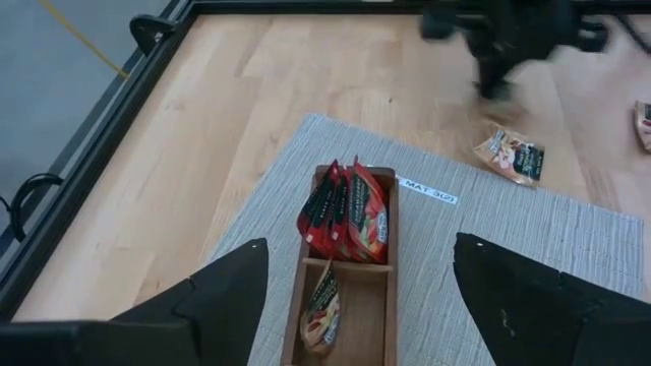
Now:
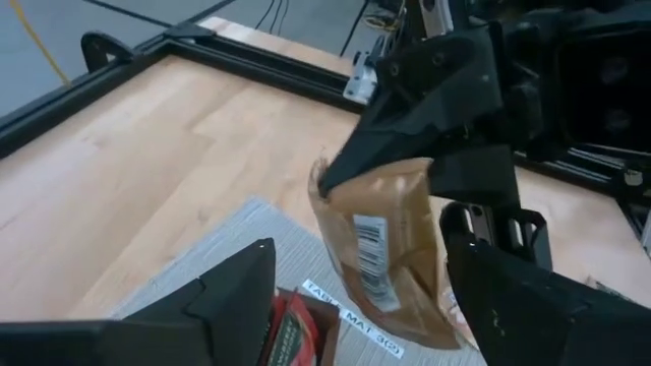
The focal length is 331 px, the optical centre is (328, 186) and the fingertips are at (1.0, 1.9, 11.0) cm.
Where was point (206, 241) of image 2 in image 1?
[283, 155]
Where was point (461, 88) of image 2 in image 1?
out of view
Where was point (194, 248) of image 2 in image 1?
[276, 163]
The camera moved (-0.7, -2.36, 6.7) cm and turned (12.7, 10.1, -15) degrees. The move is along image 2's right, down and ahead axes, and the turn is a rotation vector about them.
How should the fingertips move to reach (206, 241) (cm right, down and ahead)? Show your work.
In image 1: (283, 155)
Lens distortion: small
With the camera's turn undone = (283, 155) rotated by (-12.7, -10.1, 15) degrees = (222, 209)
Shift in y = 209 - 241 = -32 px
Pixels from centre = 209 - 186 = 23 px
Depth = (focal length · move down - pixels from centre · move ahead) / shift = (331 · (-2.36) - 23 · 6.7) / (-32) = (-781.16 - 154.1) / (-32) = -935.26 / (-32) = 29.2 cm
Right of the camera = (x - centre x) · depth / focal length = (206 - 328) · 29.2 / 331 = -10.8 cm
Down from the camera = (y - centre y) · depth / focal length = (241 - 186) · 29.2 / 331 = 4.9 cm
From the fingertips = (right, down, depth) - fingertips = (-10.8, 4.9, 29.2) - (1.0, 1.9, 11.0) = (-11.8, 3.0, 18.2) cm
Between the fingers? no
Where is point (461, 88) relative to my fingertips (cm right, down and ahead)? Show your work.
In image 1: out of view, so can't triangulate
Depth by eye ≈ 12.3 cm
Right of the camera = (x - centre x) · depth / focal length = (461 - 328) · 12.3 / 331 = 4.9 cm
Down from the camera = (y - centre y) · depth / focal length = (88 - 186) · 12.3 / 331 = -3.6 cm
From the fingertips = (right, down, depth) - fingertips = (4.9, -3.6, 12.3) - (1.0, 1.9, 11.0) = (3.9, -5.5, 1.3) cm
Between the fingers? no
